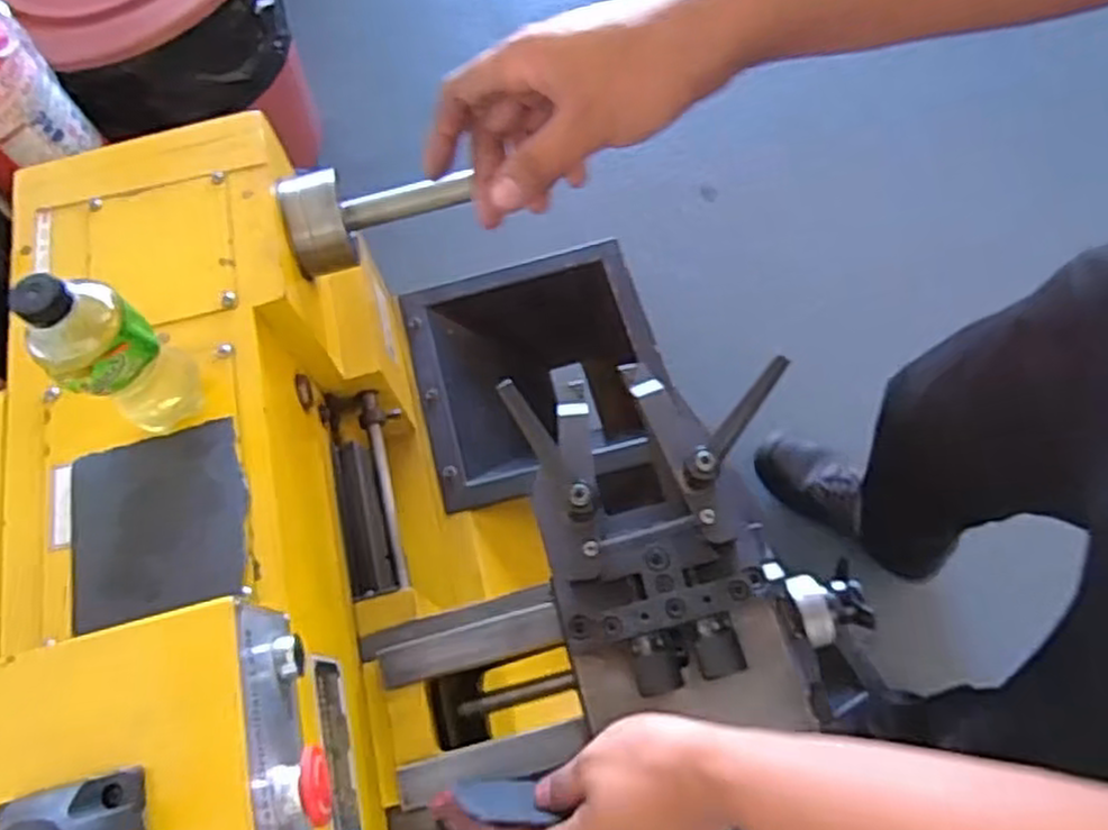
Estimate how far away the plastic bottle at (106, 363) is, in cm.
51.0
